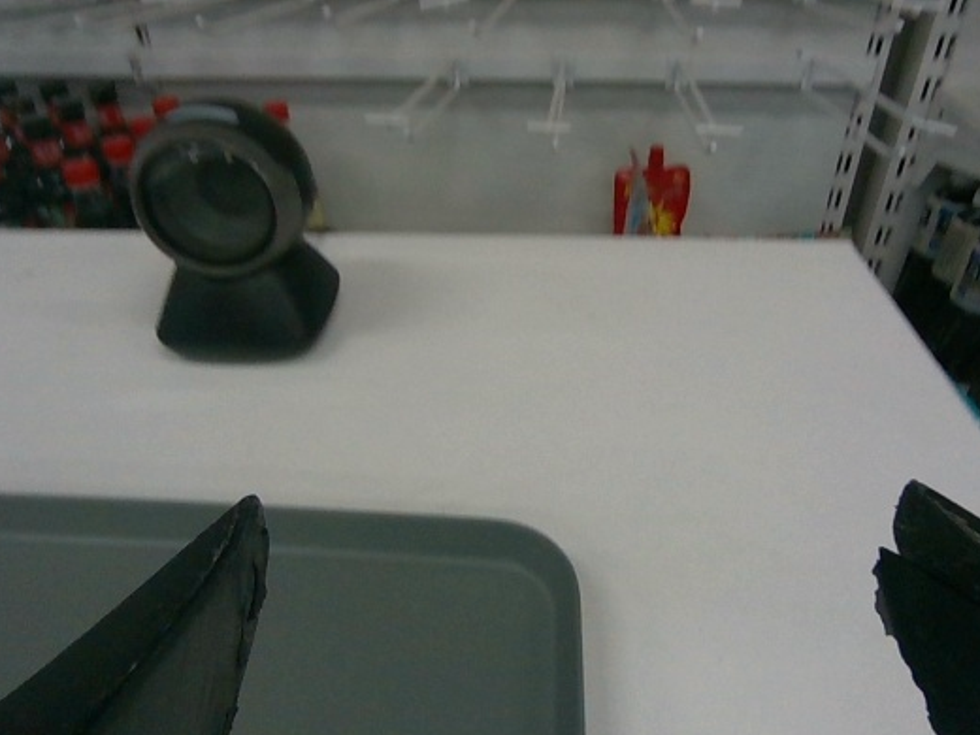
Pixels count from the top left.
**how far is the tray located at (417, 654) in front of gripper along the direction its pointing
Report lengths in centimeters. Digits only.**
10.5

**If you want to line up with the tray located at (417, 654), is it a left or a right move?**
left

